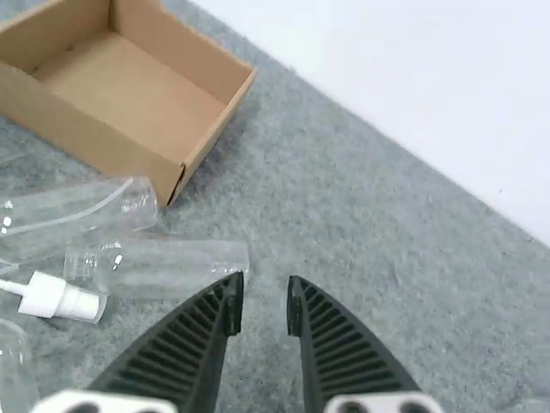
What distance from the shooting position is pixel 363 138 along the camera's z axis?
0.52 metres

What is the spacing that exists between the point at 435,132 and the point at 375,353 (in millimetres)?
498

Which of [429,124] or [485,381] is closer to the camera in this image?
[485,381]

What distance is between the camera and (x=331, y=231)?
1.281ft

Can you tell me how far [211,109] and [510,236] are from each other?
0.47 metres

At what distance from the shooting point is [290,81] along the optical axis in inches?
19.91

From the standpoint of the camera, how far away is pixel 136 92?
35.7 centimetres

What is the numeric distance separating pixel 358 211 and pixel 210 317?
341mm

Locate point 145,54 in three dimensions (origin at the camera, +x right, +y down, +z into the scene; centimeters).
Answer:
(-13.8, -15.3, 39.1)

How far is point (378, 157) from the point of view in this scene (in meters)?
0.51

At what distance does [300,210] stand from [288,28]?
0.25 meters

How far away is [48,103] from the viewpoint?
0.852 ft

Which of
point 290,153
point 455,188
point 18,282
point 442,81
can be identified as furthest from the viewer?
point 455,188

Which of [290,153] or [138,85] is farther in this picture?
[290,153]

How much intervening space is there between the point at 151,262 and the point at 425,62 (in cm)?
39.6

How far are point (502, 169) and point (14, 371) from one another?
1.908ft

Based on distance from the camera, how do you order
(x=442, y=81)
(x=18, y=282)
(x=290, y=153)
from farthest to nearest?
(x=442, y=81) → (x=290, y=153) → (x=18, y=282)

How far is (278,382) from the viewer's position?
276 millimetres

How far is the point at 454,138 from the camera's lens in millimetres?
531

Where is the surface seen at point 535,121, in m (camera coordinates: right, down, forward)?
(0.318, -0.108, 0.490)

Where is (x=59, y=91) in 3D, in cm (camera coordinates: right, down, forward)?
(-18.2, -9.4, 31.6)

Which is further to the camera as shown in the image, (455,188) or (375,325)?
(455,188)

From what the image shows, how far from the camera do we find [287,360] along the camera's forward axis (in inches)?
11.41
